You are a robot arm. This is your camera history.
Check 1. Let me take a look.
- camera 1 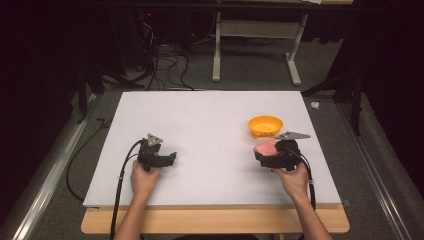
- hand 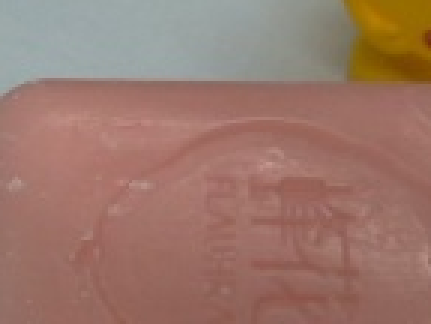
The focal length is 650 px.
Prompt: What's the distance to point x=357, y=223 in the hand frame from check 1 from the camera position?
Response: 7.5cm

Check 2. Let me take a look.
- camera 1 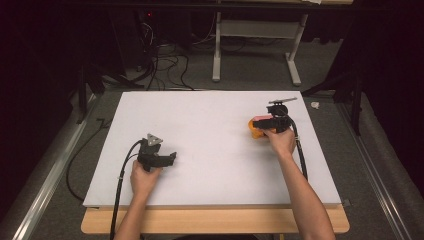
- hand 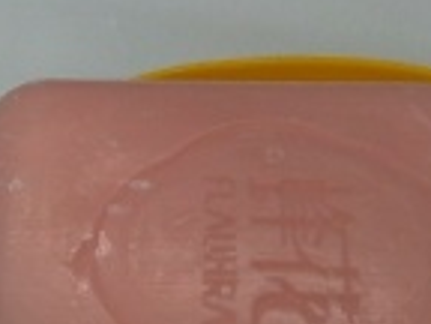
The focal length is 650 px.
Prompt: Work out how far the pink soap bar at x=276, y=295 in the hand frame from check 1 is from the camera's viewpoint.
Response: 7.1cm

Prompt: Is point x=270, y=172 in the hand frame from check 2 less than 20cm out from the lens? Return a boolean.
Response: true

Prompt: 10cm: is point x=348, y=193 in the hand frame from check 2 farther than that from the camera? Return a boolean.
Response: false

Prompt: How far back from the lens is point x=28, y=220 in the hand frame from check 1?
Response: 7.6cm

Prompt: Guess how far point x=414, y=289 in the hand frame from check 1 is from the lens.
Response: 7.2cm

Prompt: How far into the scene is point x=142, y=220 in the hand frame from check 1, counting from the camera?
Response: 7.5cm

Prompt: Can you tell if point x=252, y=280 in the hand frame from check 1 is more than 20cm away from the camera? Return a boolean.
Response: false

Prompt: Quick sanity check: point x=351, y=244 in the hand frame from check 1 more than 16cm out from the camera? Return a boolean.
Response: false

